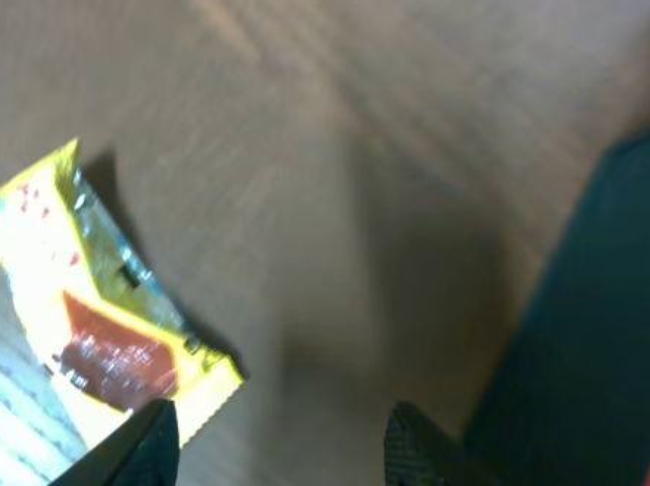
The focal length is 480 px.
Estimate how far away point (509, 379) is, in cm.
18.3
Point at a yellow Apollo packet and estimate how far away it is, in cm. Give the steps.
Position in the image: (119, 351)
Edge pixels: (34, 351), (149, 271)
Apparent span = sqrt((149 - 34)^2 + (351 - 271)^2) = 140 px
Actual span ≈ 4.8 cm
Depth = focal length * actual span / apparent span = 480 * 4.8 / 140 = 16.5 cm
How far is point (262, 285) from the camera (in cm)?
18.8
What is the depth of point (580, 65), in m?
0.24
